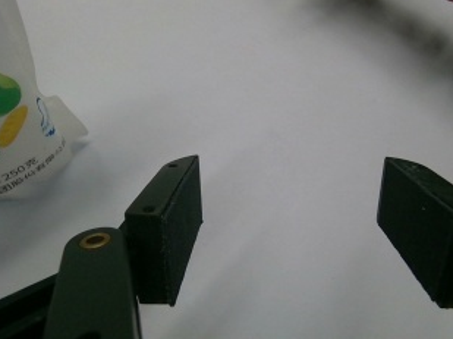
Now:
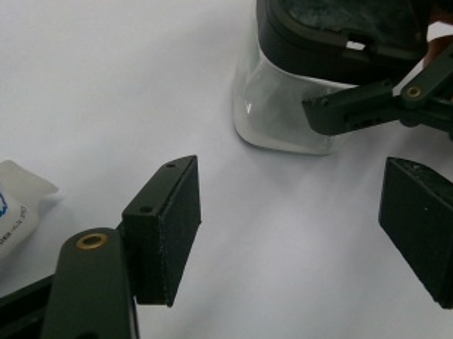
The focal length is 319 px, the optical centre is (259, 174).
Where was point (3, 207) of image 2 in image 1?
[53, 129]
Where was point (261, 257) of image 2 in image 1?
[254, 195]
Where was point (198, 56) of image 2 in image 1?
[204, 41]
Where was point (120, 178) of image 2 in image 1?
[138, 129]
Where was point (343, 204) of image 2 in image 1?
[325, 160]
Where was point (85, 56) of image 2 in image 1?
[110, 37]
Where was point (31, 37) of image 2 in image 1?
[66, 21]
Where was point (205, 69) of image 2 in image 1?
[210, 51]
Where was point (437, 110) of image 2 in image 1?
moved
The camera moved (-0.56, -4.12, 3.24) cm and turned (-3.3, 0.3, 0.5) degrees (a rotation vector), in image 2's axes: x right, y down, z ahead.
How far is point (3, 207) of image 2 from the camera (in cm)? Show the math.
Same point in image 1: (53, 129)
Lens distortion: small
With the camera's turn undone = (53, 129) rotated by (3.3, -0.3, -0.5) degrees = (48, 112)
Disparity in y = 112 - 207 = -95 px
Pixels from centre = 112 - 174 = -62 px
Depth = (focal length × move down - pixels from centre × move ahead) / disparity = (319 × (-4.12) - (-62) × 3.24) / (-95) = (-1314.28 - (-200.88)) / (-95) = -1113.4 / (-95) = 11.7 cm
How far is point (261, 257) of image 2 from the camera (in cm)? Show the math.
Same point in image 1: (254, 195)
Lens distortion: small
With the camera's turn undone = (254, 195) rotated by (3.3, -0.3, -0.5) degrees = (252, 177)
Disparity in y = 177 - 257 = -80 px
Pixels from centre = 177 - 174 = 3 px
Depth = (focal length × move down - pixels from centre × move ahead) / disparity = (319 × (-4.12) - 3 × 3.24) / (-80) = (-1314.28 - 9.72) / (-80) = -1324 / (-80) = 16.6 cm
